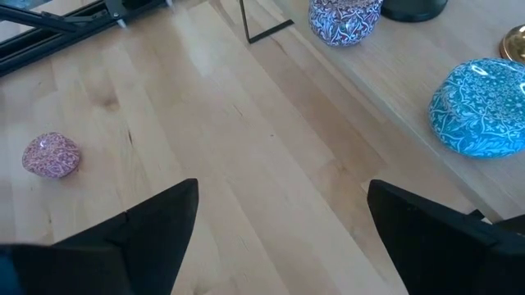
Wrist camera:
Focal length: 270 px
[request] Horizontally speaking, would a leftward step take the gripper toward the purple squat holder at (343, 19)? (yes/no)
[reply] No.
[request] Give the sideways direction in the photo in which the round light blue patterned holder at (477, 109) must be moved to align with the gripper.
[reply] Left.
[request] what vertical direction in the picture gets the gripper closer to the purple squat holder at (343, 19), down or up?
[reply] Up.
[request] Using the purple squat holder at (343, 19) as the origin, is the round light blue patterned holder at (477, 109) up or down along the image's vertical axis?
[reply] Down.
